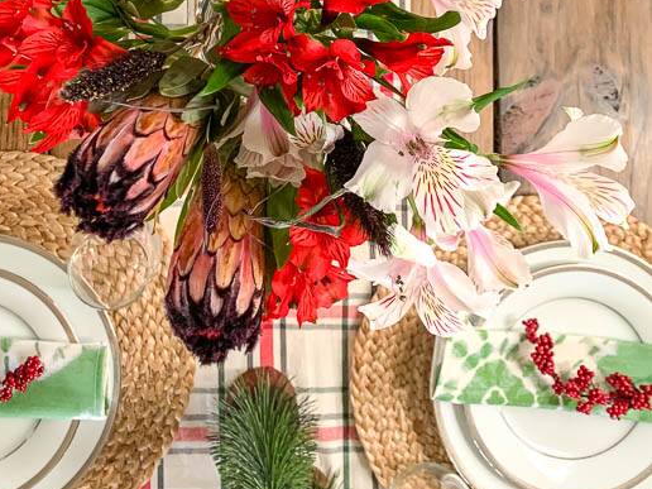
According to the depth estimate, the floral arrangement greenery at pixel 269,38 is 89 centimeters from the camera.
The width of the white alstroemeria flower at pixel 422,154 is 9 centimeters.
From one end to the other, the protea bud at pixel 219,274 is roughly 12 centimeters.
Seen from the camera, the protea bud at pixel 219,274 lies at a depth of 91 centimeters.
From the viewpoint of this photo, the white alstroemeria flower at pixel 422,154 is 88 centimeters away.
